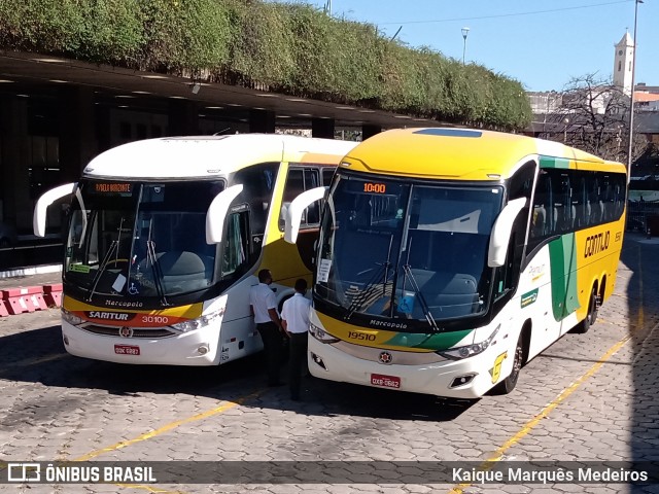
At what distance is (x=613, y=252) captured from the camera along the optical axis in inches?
778

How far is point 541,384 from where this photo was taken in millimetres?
12734

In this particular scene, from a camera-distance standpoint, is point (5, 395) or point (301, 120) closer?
point (5, 395)

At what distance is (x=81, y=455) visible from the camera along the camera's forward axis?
900 centimetres

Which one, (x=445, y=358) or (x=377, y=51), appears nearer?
(x=445, y=358)

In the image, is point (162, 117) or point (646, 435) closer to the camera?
point (646, 435)

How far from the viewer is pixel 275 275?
13258mm

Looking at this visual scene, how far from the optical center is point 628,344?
53.8ft

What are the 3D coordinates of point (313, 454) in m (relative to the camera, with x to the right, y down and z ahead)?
(-0.17, 2.21, 9.15)

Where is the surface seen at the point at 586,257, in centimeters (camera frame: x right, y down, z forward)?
(492, 21, 1645)

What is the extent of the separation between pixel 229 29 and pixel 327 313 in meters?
11.8

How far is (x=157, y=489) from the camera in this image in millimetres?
8055

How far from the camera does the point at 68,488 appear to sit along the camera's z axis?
8047mm

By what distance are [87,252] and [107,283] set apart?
0.64 meters

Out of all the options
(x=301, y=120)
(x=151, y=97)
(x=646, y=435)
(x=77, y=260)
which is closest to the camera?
(x=646, y=435)

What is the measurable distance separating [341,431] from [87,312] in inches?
157

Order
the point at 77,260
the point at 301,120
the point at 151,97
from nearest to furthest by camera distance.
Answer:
the point at 77,260 < the point at 151,97 < the point at 301,120

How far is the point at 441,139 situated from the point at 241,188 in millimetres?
2790

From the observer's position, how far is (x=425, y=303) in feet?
33.7

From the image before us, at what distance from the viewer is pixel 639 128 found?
7706cm

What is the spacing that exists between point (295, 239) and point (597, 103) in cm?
6288

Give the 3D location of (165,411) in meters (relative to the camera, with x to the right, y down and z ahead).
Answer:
(-2.07, 2.07, 10.83)

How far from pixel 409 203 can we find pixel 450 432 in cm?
282
